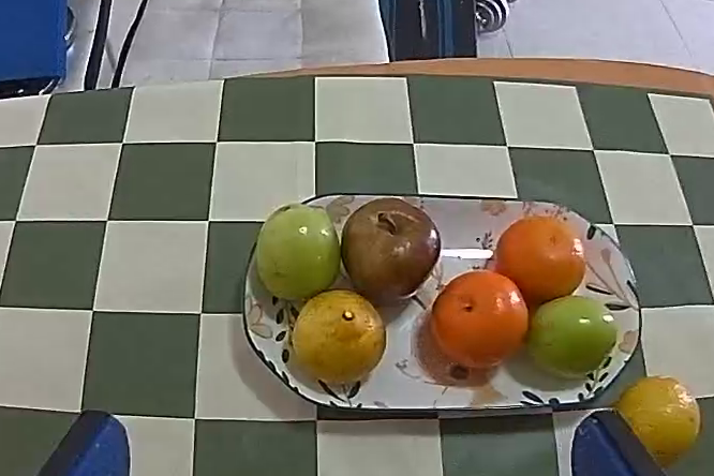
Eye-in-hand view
To reach the green apple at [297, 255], which vertical direction in the picture must the plate at [410, 381] travel?
Up
if the fingers only open to 1 inch, is the green apple too wide for them? Write 1 for yes and 0 for no.
1
For the green apple to end up at the plate at [410, 381], does it shift right or left?
Right
